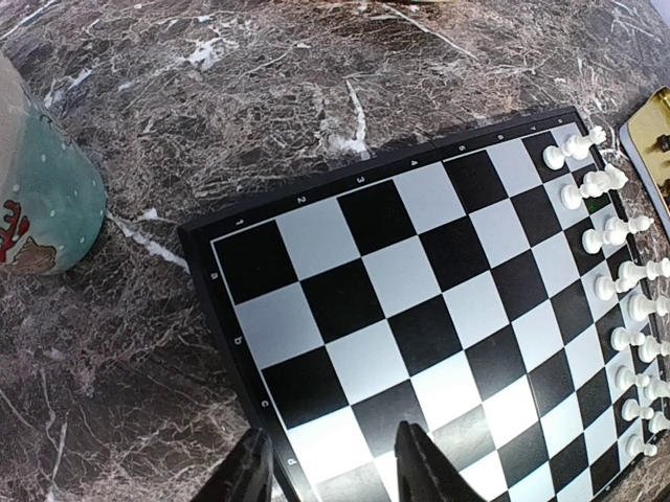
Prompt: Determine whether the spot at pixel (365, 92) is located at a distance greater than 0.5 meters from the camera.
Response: No

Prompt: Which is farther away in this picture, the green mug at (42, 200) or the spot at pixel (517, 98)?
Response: The spot at pixel (517, 98)

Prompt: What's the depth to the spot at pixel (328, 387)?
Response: 0.158 meters

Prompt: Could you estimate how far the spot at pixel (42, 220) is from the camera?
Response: 0.117 meters

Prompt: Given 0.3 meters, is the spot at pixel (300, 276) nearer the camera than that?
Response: Yes

